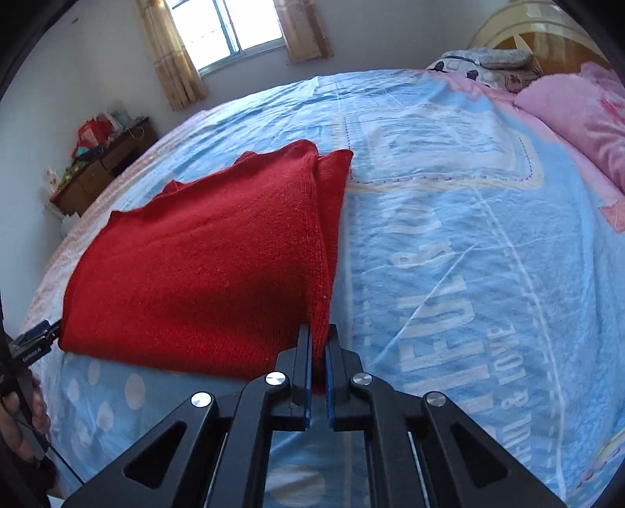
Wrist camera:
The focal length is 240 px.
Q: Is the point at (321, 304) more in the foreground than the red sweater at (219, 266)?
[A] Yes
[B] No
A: [A]
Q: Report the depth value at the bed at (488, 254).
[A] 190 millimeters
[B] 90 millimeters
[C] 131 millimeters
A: [C]
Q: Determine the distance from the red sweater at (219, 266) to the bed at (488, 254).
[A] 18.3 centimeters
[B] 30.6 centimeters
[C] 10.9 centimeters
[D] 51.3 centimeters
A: [A]
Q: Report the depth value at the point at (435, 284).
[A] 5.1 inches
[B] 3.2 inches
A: [A]
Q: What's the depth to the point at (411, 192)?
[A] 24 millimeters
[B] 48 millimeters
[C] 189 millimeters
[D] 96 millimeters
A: [C]
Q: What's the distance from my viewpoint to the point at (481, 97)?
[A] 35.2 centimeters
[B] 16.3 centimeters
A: [A]
